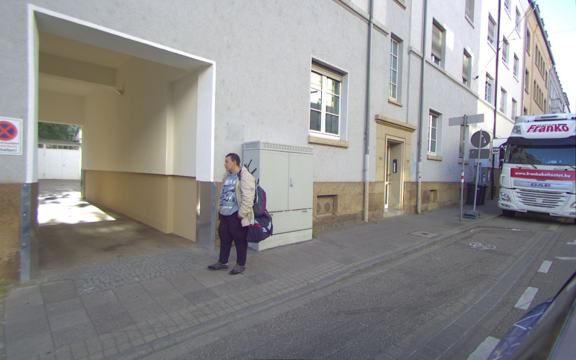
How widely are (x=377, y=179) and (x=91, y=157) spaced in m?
10.5

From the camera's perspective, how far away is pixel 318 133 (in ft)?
23.7

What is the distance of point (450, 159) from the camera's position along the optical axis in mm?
12973

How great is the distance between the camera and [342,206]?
24.9 ft

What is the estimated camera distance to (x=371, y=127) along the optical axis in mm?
8573

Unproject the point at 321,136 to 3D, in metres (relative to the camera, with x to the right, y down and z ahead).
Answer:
(0.91, -0.96, 7.30)

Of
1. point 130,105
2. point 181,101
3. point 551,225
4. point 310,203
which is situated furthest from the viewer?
point 551,225

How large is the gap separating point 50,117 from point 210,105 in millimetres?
10323

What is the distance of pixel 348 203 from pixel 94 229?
5.90 meters

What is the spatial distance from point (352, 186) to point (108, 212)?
22.8ft

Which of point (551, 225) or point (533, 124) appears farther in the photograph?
point (533, 124)

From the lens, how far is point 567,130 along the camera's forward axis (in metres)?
9.77

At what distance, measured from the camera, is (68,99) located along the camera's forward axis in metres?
12.1

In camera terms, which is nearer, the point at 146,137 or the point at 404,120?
the point at 146,137

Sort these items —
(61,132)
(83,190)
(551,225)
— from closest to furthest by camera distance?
1. (551,225)
2. (83,190)
3. (61,132)

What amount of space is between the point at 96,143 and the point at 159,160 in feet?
20.0

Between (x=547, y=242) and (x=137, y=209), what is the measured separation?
10025 mm

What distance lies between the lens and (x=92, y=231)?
20.1ft

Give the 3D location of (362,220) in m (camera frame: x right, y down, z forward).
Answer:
(2.16, 1.17, 8.16)

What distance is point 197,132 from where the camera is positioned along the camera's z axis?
5297 mm

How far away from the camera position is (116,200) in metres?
9.17

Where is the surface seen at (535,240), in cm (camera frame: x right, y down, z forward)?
(600, 146, 710)

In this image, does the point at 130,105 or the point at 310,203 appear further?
the point at 130,105
